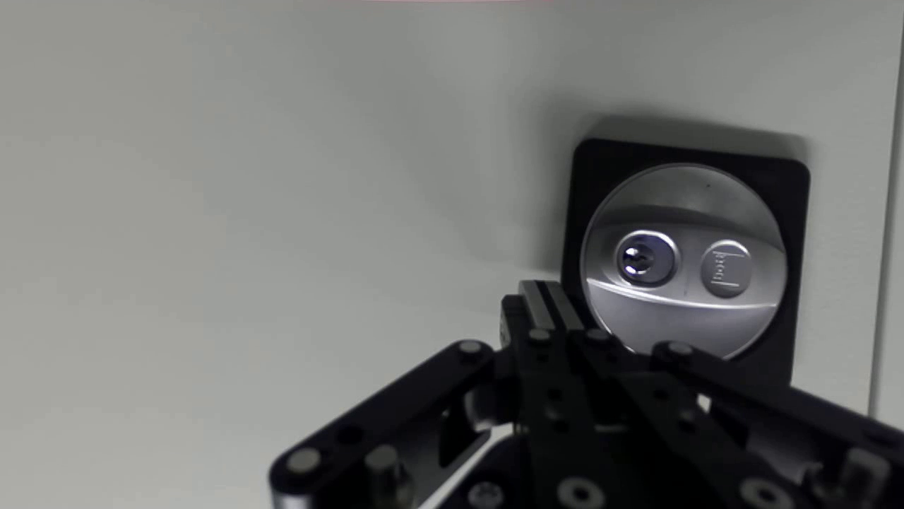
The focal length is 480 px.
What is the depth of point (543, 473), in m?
0.07
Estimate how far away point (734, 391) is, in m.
0.11
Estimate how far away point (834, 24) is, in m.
0.18
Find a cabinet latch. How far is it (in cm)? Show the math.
Pixel: (681, 261)
Edge pixels: (564, 246), (800, 272)
Size in the image = √((800 − 564)² + (272 − 246)²) = 237 px
Physical size ≈ 8.7 cm
Distance from the camera = focal length × physical size ÷ size in the image = 480 × 8.7 ÷ 237 = 17.6 cm
